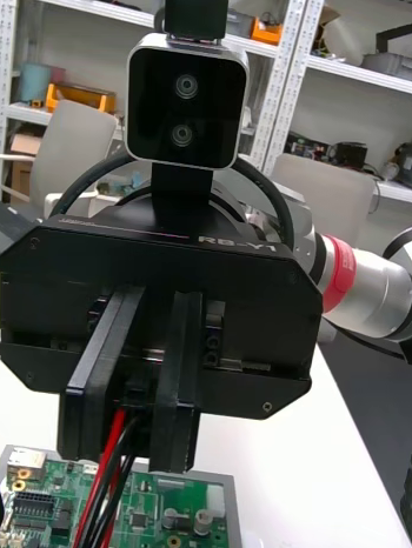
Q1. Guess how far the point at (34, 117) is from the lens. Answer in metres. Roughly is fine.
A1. 2.3

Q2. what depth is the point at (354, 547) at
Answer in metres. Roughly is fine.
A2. 0.5

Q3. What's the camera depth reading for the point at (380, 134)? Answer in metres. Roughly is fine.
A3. 3.0

